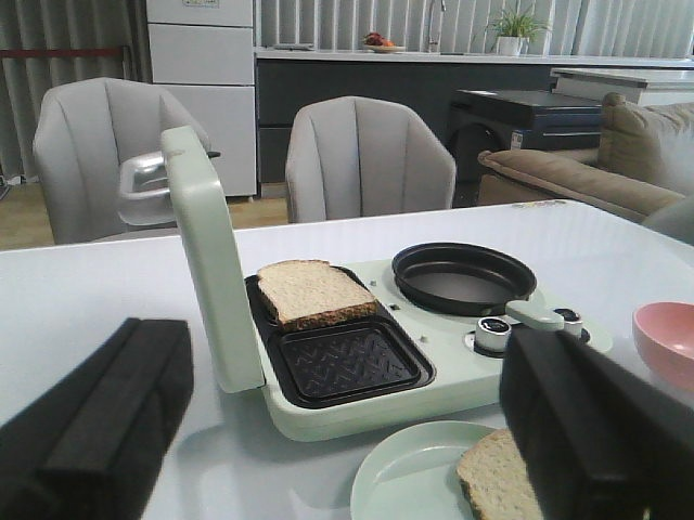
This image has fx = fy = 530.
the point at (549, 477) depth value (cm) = 8
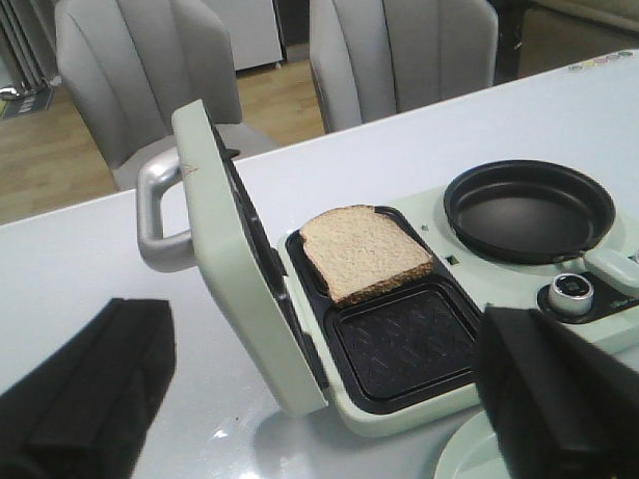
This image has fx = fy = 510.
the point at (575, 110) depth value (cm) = 82
